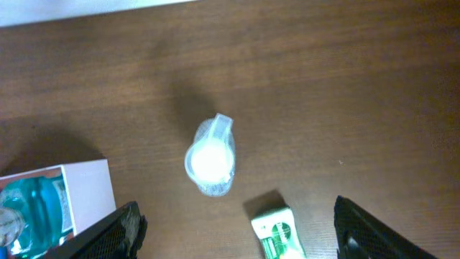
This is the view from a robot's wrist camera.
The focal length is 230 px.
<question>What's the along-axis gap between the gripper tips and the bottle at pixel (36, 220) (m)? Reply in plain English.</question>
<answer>Along the gripper's pointing direction, the bottle at pixel (36, 220) lies ahead of the fingertips by 0.09 meters.</answer>
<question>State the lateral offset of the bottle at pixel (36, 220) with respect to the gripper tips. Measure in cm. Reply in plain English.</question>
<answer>The left/right displacement of the bottle at pixel (36, 220) relative to the tool tip is 18 centimeters left.</answer>
